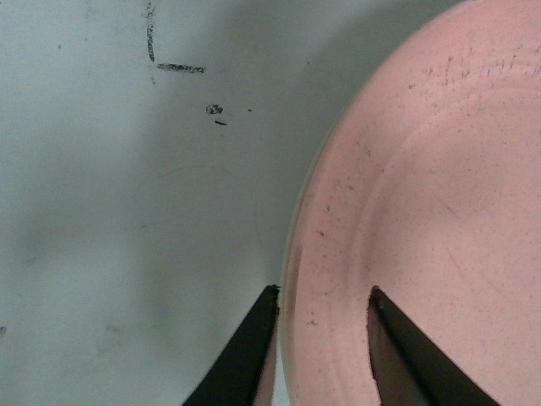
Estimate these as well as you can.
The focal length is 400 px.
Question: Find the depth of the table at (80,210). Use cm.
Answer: 13.7

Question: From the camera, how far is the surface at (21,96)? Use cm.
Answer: 13.5

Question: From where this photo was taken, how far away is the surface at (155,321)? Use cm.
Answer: 14.1

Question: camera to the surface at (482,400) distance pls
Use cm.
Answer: 6.4

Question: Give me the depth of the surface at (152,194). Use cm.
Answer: 14.3

